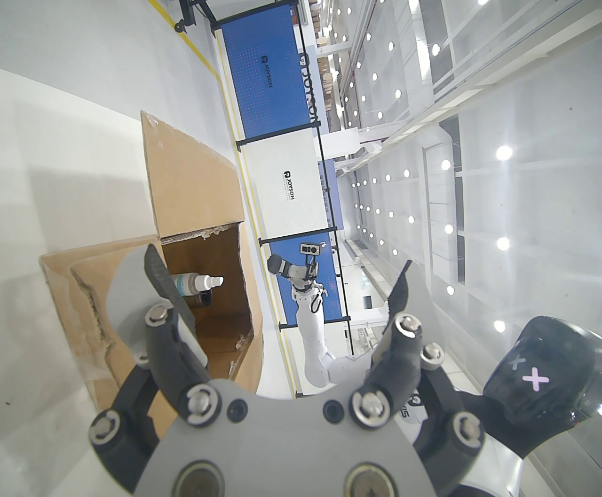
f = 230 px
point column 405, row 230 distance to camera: 6.29 metres
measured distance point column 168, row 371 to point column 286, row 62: 3.53 metres
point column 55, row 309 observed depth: 0.24 metres
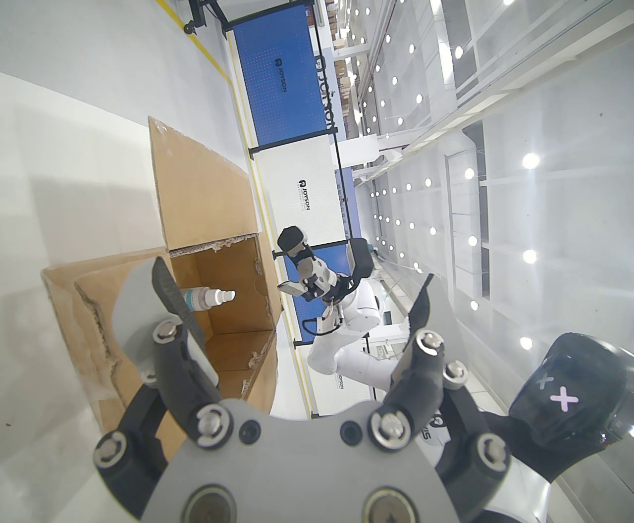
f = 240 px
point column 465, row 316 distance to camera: 5.31 metres
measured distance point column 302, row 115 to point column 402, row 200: 5.22 metres
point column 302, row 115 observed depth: 2.80 metres
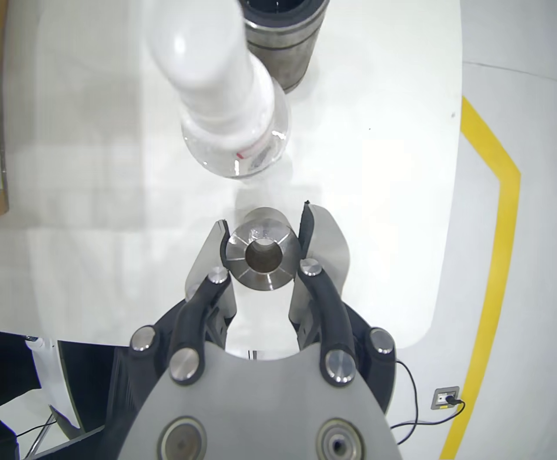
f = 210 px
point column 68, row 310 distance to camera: 0.19 metres
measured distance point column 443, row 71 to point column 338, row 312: 0.20 metres
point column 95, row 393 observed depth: 0.48 metres
